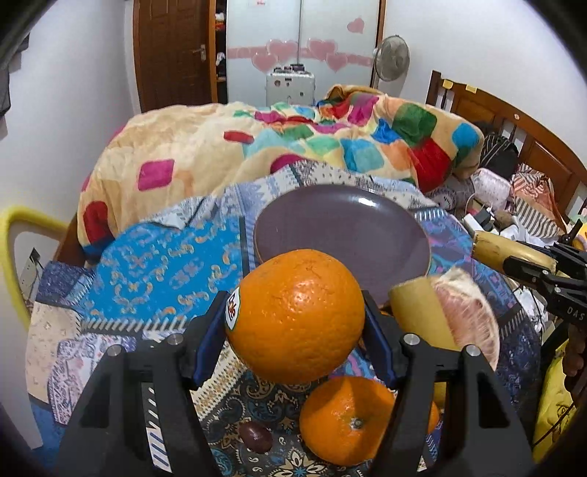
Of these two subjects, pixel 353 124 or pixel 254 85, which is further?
pixel 254 85

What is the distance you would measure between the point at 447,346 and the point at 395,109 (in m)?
0.764

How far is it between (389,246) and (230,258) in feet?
0.577

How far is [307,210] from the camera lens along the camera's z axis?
0.280 meters

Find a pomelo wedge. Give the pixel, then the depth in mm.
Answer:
(466,319), 138 mm

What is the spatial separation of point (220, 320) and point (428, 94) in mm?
1869

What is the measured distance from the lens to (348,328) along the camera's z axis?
8.1 cm

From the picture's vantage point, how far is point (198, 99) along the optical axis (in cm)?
196.8

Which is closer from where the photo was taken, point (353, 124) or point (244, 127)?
point (244, 127)

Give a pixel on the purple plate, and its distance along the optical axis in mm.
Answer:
(341,228), 264 mm

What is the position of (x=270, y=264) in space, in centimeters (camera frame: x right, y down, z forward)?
(-1.1, 1.2, 9.8)

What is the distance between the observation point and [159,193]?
1.345 feet

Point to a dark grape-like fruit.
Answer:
(256,437)

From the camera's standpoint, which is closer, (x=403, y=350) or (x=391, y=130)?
(x=403, y=350)

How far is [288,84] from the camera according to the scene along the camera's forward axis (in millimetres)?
1366

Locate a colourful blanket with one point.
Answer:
(294, 147)

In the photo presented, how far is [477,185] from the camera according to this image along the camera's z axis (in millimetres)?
709

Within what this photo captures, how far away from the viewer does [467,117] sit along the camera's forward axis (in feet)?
3.171

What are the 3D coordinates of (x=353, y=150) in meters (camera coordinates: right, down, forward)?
(0.156, -0.229, 0.553)

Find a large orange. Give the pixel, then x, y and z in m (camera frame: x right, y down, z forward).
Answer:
(295, 316), at (0.000, 0.028, 0.077)

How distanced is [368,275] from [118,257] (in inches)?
11.82

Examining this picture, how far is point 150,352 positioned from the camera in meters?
0.061
